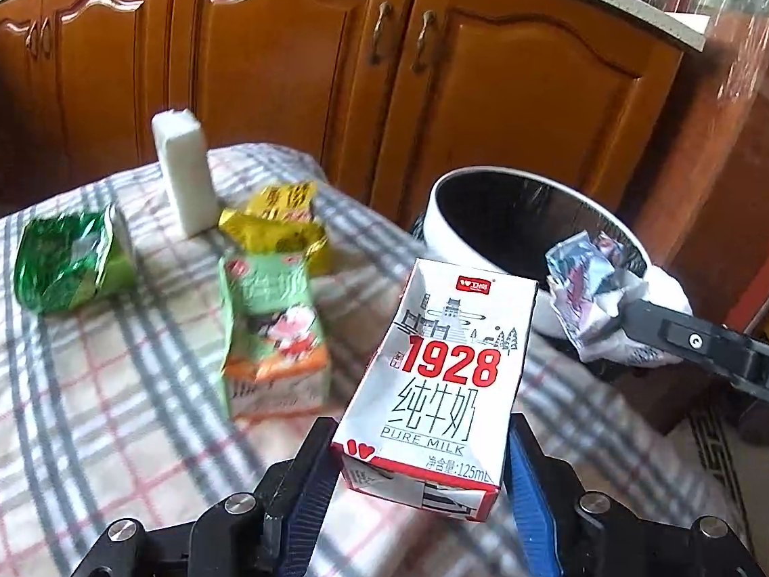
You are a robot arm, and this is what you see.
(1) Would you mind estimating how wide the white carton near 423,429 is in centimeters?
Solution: 4.4 cm.
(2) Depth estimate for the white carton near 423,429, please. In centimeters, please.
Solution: 11.0 cm.
